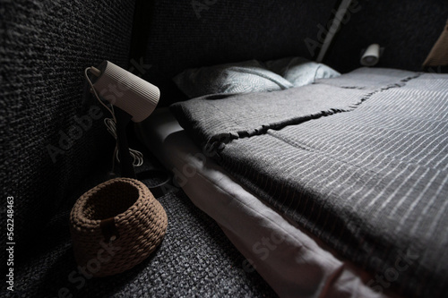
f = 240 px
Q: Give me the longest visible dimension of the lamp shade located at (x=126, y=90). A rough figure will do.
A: About 15 cm, I think.
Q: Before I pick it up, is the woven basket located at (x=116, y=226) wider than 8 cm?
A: Yes
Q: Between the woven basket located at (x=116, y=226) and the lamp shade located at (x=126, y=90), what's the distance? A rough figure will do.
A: ~27 cm
